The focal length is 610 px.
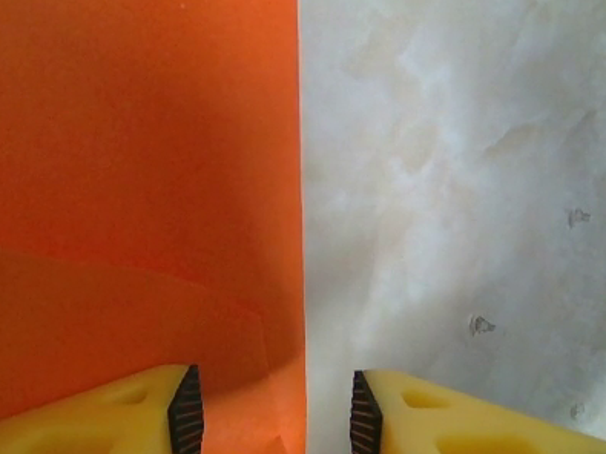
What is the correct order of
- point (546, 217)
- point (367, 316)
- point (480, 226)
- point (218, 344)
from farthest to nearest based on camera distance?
point (546, 217) > point (480, 226) > point (367, 316) > point (218, 344)

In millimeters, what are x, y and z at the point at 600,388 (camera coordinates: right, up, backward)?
(106, -57, -224)

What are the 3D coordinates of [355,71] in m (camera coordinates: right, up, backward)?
(0.009, 0.028, -0.107)

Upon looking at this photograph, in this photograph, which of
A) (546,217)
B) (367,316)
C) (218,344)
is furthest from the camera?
(546,217)

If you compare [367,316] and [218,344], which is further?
[367,316]

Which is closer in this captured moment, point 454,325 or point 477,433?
point 477,433

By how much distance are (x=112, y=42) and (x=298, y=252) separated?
1.84 inches

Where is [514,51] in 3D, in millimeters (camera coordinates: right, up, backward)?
(50, 41, -141)

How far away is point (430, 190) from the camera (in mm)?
130

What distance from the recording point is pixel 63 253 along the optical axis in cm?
7.5

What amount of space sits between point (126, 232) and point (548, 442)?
0.057 metres

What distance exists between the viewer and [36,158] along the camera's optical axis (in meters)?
0.069

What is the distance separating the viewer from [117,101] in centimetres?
7.3

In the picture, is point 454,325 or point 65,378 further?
point 454,325

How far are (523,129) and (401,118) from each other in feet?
0.159

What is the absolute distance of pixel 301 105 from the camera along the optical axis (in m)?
0.100

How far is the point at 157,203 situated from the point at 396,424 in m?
0.041

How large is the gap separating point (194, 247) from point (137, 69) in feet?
0.087

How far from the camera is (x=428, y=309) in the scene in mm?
139

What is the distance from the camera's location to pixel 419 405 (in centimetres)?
8.2

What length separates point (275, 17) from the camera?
3.41 inches

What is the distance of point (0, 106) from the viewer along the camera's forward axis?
6.5cm

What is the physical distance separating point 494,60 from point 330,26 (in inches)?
2.08
